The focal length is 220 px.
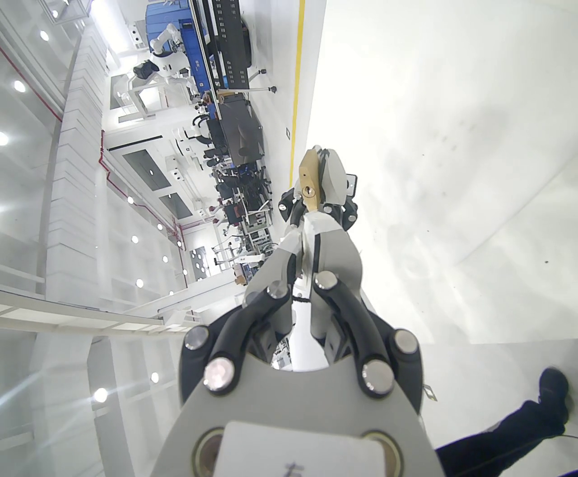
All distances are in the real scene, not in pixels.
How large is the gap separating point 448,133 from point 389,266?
0.962ft

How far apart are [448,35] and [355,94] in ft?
0.571

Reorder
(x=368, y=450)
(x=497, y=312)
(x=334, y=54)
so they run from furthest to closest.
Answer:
(x=334, y=54)
(x=497, y=312)
(x=368, y=450)

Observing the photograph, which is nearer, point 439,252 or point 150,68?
point 439,252

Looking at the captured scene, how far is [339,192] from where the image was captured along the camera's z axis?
0.197m

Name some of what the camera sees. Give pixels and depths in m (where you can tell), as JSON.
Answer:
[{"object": "brass lock", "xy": [309, 177], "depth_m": 0.177}, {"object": "key", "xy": [308, 216]}]

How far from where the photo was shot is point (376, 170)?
401mm

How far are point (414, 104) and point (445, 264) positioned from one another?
0.783 ft

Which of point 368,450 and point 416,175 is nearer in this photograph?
point 368,450

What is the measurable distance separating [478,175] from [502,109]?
7.2cm

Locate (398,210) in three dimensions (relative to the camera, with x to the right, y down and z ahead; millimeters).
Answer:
(188, -32, 388)

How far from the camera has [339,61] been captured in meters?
0.386

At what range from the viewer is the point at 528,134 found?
190mm

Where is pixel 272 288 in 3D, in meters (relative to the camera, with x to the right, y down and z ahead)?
(-0.008, 0.024, 0.086)

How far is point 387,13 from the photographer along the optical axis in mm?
269

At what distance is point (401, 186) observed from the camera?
361 millimetres

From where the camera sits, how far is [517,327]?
0.261 m

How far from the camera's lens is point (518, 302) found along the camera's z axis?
0.252m
